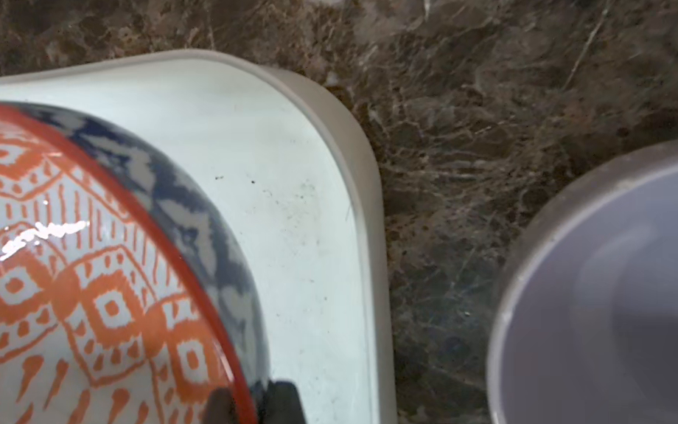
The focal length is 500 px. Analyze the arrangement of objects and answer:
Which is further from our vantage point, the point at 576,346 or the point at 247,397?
the point at 576,346

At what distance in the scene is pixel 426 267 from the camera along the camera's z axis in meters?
0.206

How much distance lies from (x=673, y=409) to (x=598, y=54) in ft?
0.378

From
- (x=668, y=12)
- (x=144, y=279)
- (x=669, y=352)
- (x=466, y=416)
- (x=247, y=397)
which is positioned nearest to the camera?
(x=247, y=397)

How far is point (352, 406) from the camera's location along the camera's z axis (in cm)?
22.5

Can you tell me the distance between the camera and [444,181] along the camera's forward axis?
0.196 metres

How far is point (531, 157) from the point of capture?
0.188 metres

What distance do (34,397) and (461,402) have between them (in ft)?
0.510

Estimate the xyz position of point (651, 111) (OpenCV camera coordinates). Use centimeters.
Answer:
(9.8, -3.2, 17.6)

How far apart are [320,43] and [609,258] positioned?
0.398 ft

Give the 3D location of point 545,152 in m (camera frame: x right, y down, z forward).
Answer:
(0.070, -0.021, 0.186)

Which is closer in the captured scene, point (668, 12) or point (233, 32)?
point (668, 12)

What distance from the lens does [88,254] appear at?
0.130 meters

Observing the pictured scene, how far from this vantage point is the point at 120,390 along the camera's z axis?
13.8 centimetres

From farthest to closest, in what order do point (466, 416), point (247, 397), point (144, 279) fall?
point (466, 416) → point (144, 279) → point (247, 397)

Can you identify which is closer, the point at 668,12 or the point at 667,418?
the point at 668,12

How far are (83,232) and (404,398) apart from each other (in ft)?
0.487

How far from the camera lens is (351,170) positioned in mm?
125

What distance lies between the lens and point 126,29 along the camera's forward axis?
210 mm

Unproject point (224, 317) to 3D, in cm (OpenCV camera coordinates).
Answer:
(-1.9, 1.6, 8.3)

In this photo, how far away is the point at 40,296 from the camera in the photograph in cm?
13.4

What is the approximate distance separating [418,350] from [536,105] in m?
0.099

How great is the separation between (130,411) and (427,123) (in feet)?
0.439
